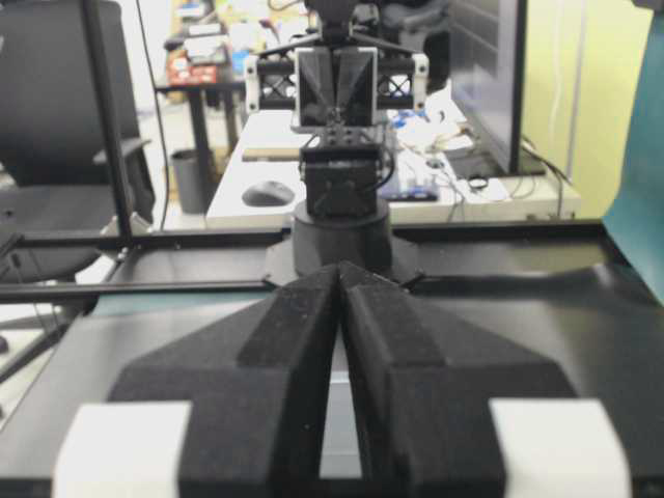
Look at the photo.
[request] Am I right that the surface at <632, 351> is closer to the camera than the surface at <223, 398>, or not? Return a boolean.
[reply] False
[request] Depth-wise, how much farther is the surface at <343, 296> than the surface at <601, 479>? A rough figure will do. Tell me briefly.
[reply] 7 cm farther.
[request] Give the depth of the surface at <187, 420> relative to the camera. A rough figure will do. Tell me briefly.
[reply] Estimated at 8 cm.
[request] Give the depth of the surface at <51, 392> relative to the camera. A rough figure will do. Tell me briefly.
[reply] Roughly 64 cm.
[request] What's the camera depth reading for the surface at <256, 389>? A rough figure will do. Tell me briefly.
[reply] Around 8 cm.
